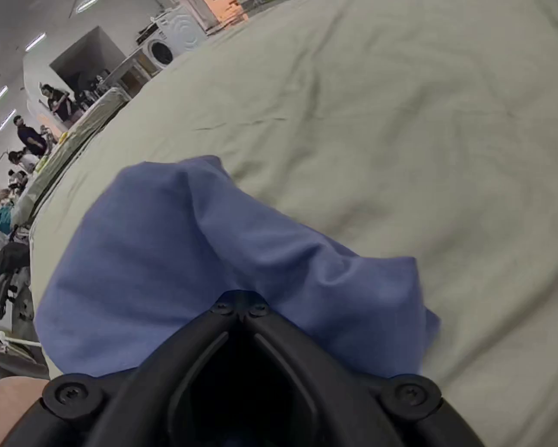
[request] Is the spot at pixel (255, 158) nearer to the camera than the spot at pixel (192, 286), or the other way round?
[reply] The spot at pixel (192, 286)
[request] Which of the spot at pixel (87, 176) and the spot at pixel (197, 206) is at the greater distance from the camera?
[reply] The spot at pixel (87, 176)
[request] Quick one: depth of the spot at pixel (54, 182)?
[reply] 1150 millimeters
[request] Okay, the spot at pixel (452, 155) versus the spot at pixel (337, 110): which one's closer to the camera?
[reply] The spot at pixel (452, 155)
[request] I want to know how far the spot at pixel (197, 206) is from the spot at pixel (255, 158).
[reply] 95 millimeters
